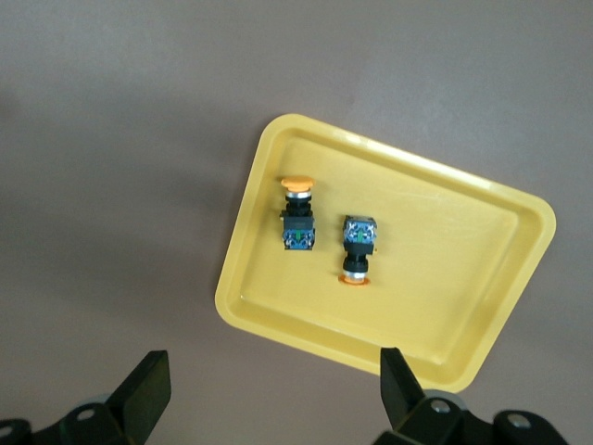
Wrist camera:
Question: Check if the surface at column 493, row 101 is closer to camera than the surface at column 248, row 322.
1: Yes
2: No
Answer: 1

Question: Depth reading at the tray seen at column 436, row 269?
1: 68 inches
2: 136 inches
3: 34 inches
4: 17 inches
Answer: 4

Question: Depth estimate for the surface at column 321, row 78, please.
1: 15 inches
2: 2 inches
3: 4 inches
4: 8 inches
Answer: 1

